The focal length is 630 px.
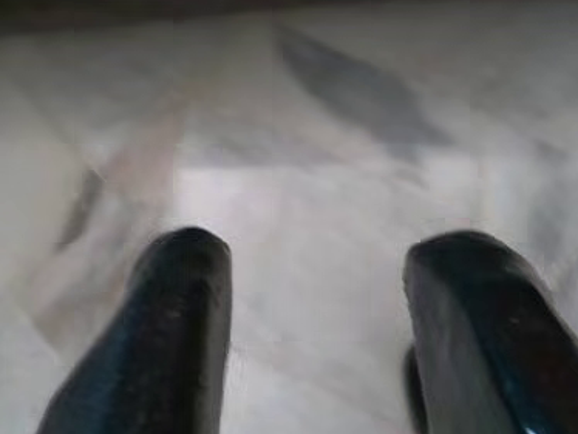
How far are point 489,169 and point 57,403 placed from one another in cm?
62.2

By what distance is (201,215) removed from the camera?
0.677m

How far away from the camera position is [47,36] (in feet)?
2.575

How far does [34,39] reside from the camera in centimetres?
78.7

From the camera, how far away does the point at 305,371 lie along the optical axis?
2.067 feet

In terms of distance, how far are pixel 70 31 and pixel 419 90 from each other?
440mm

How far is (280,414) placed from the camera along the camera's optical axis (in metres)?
0.627

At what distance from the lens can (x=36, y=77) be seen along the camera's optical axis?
0.776 meters

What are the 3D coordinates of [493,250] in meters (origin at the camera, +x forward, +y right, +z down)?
(0.085, 0.027, 0.005)

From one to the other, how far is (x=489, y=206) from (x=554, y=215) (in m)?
0.062

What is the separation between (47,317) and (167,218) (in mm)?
174

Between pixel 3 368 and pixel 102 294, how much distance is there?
141mm

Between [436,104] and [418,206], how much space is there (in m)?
0.112

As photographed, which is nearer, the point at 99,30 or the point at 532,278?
the point at 532,278

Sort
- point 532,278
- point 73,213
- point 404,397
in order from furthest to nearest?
point 73,213 > point 404,397 > point 532,278

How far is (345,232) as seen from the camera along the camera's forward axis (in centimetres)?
64.6

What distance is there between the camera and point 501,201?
2.068ft

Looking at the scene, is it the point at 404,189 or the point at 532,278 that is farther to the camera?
the point at 404,189

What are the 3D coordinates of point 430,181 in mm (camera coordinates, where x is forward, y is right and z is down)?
(643, 144, -36)

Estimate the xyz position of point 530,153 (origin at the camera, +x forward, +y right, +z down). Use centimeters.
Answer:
(63.6, 24.4, -6.4)

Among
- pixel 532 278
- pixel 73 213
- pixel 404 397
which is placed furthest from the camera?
pixel 73 213

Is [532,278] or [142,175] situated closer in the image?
[532,278]

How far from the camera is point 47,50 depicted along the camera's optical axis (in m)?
0.782
